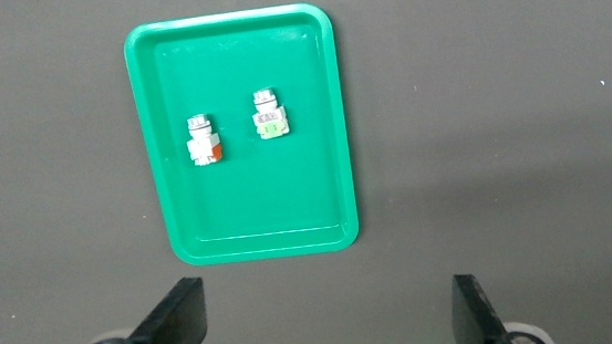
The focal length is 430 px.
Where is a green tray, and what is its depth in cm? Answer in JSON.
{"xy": [277, 198], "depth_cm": 60.8}
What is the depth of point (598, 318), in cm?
64.7
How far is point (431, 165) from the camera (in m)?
0.59
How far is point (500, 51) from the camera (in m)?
0.56
